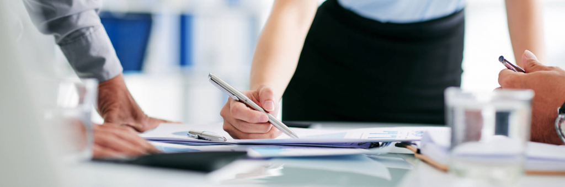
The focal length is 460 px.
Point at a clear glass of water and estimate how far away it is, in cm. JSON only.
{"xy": [72, 117], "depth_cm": 54.1}
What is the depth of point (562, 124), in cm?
74.4
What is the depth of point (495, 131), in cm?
55.5
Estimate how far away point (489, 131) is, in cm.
55.6
